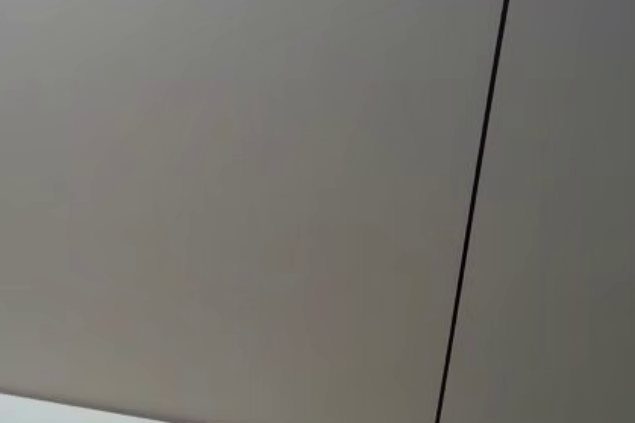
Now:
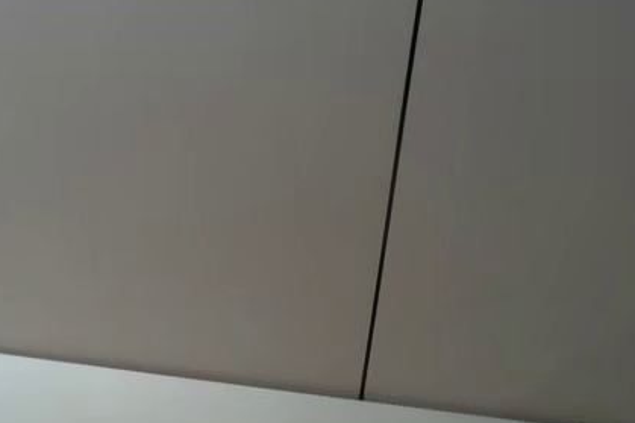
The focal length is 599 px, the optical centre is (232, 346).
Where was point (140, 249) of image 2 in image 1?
[230, 320]
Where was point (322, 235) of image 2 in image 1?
[397, 312]
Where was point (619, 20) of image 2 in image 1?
out of view
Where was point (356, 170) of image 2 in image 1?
[430, 256]
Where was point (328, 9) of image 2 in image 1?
[406, 121]
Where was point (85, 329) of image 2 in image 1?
[176, 390]
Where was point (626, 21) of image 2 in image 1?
out of view
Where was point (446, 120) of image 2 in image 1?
[512, 214]
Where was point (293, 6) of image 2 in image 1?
[375, 118]
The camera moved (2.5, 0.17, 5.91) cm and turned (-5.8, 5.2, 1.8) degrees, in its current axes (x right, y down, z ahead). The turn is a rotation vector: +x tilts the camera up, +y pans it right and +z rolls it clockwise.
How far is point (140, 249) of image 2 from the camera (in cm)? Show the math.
In image 1: (230, 320)
Lens distortion: small
Corrected for the turn = (230, 320) rotated by (5.8, -5.2, -1.8) degrees = (173, 259)
Parallax in x = 173 - 140 = 33 px
Pixels from centre = 173 - 232 = -59 px
Depth = (focal length × move right - pixels from centre × move ahead) / parallax = (599 × 2.5 - (-59) × 5.91) / 33 = (1497.5 - (-348.69)) / 33 = 1846.19 / 33 = 55.9 cm
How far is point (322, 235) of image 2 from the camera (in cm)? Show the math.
In image 1: (397, 312)
Lens distortion: small
Corrected for the turn = (397, 312) rotated by (5.8, -5.2, -1.8) degrees = (339, 248)
Parallax in x = 339 - 322 = 17 px
Pixels from centre = 339 - 232 = 107 px
Depth = (focal length × move right - pixels from centre × move ahead) / parallax = (599 × 2.5 - 107 × 5.91) / 17 = (1497.5 - 632.37) / 17 = 865.13 / 17 = 50.9 cm
